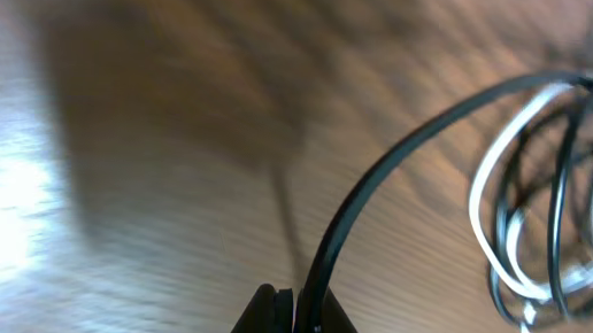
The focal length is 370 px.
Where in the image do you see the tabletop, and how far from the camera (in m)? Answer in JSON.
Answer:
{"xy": [98, 139], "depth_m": 0.100}

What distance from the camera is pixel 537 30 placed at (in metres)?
0.155

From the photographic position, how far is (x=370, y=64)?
128mm

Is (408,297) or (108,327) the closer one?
(108,327)

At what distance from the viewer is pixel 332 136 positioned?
13.1cm

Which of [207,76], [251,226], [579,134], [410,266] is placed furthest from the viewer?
[579,134]

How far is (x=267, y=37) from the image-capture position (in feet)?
0.361

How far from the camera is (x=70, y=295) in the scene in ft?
0.364

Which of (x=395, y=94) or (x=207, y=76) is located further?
(x=395, y=94)

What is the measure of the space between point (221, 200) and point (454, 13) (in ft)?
0.347

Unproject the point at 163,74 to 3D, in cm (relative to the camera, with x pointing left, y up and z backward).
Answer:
(3.6, 2.5, -10.2)

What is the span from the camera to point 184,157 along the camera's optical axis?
11.2 centimetres

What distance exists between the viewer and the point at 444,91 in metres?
0.145

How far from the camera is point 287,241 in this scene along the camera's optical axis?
13.8 cm

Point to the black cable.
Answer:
(384, 173)

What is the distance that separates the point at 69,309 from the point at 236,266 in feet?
0.173

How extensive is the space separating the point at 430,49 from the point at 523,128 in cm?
7.2

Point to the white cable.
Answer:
[475,198]

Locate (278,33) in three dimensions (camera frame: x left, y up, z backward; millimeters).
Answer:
(5, 39, -111)

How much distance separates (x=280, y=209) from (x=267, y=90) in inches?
1.66
